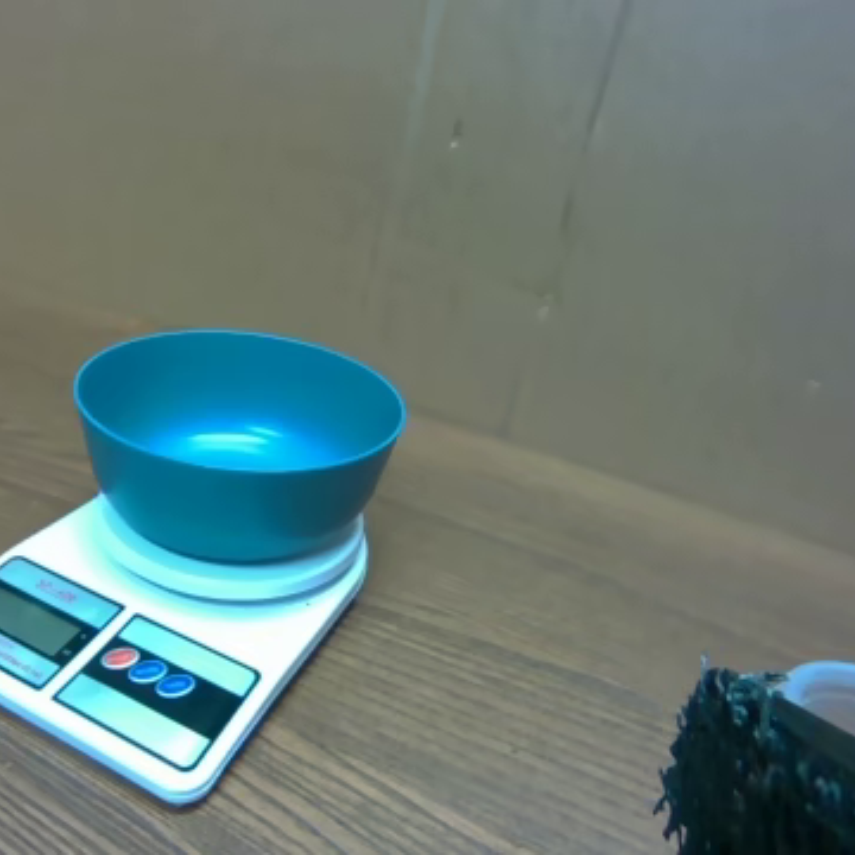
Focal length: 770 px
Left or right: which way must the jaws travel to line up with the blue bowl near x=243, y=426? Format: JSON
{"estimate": "left"}
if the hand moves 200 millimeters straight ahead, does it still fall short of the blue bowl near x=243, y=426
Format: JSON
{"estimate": true}
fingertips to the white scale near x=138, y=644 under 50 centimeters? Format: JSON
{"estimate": true}
